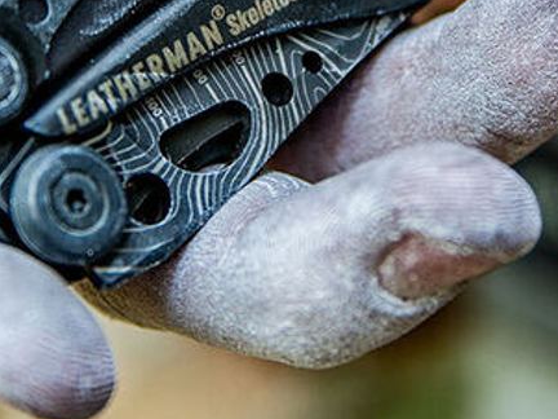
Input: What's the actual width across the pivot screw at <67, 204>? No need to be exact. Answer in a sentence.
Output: That'd be about 14 mm.
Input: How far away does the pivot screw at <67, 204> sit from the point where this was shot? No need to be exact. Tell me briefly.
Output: Estimated at 320 mm.
